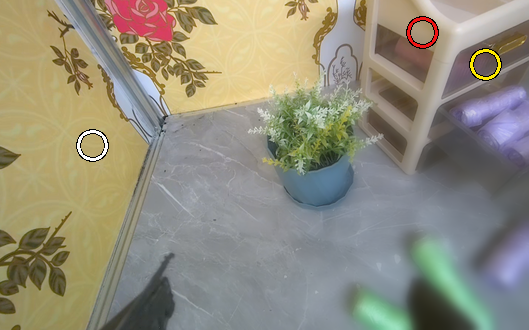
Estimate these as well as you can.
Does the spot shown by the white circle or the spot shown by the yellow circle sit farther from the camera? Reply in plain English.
Looks like the spot shown by the white circle.

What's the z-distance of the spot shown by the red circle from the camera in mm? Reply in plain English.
285 millimetres, roughly.

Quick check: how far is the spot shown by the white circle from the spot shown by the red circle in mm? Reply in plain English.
approx 591 millimetres

